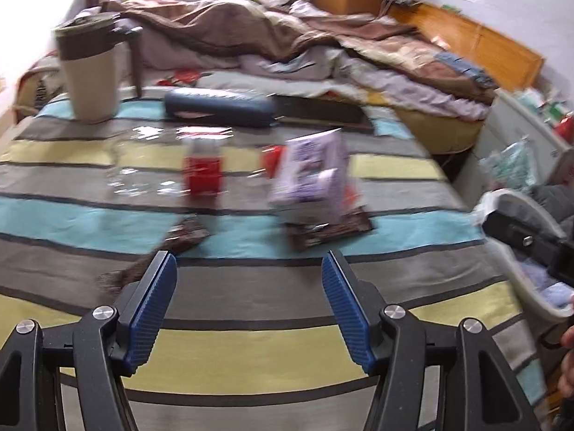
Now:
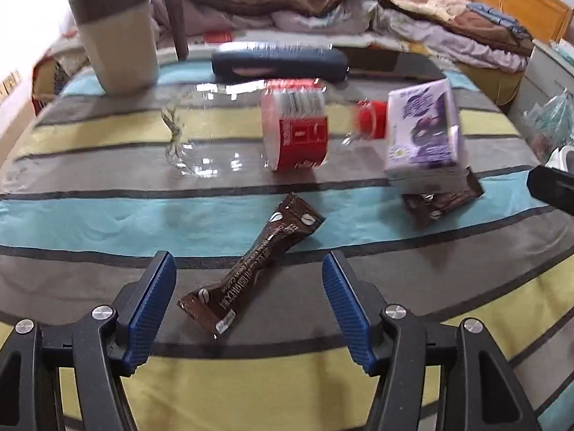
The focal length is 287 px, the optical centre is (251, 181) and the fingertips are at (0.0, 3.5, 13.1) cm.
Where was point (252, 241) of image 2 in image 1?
[154, 245]
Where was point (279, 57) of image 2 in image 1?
[215, 105]
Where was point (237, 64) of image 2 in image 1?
[181, 108]
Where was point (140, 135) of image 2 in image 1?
[94, 158]
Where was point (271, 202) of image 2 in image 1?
[178, 220]
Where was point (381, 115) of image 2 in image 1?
[277, 158]
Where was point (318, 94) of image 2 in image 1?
[217, 140]
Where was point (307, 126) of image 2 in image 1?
[208, 163]
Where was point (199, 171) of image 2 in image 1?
[132, 191]
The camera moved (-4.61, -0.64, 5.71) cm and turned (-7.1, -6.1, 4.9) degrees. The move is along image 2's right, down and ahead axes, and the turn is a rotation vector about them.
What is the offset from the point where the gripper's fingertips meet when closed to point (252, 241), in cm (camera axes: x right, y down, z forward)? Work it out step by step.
Same point in image 1: (154, 245)
Lens distortion: too large to triangulate
Depth by eye ≈ 16.3 cm
Right of the camera = (x - centre x) · depth / focal length = (252 - 251) · 16.3 / 287 = 0.1 cm
Down from the camera = (y - centre y) · depth / focal length = (241 - 181) · 16.3 / 287 = 3.4 cm
Offset = (right, down, depth) - fingertips = (0.1, 3.4, 16.3) - (0.0, 3.5, 13.1) = (0.1, -0.1, 3.2) cm
Is that point where the fingertips would close? no
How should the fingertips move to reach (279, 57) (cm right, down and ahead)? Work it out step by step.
Same point in image 1: (215, 105)
Lens distortion: too large to triangulate
Depth by eye ≈ 28.2 cm
Right of the camera ≈ 3.0 cm
Down from the camera ≈ -13.1 cm
Offset = (right, down, depth) - fingertips = (3.0, -13.1, 28.2) - (0.0, 3.5, 13.1) = (3.0, -16.6, 15.1) cm
Is that point where the fingertips would close? no
